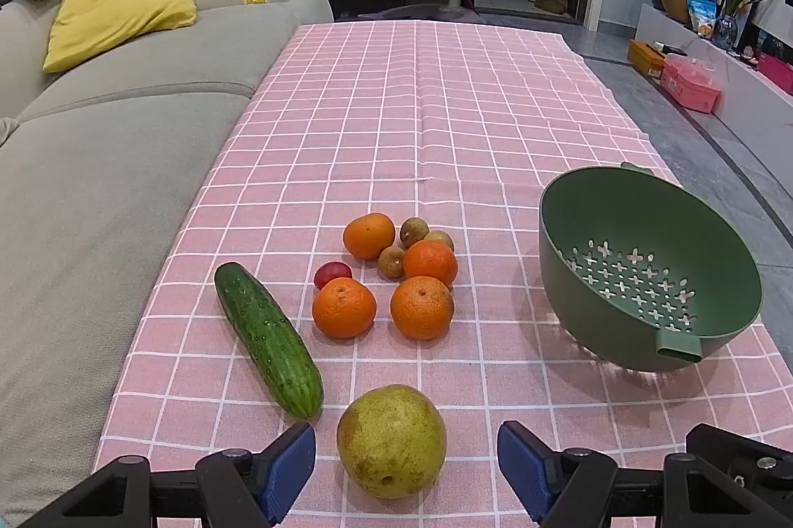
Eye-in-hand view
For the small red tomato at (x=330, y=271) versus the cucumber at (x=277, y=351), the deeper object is the small red tomato.
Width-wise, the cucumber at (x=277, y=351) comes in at 35 millimeters.
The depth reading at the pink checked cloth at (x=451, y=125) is 571 millimeters.
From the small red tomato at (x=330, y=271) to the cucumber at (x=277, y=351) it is 91 millimeters.
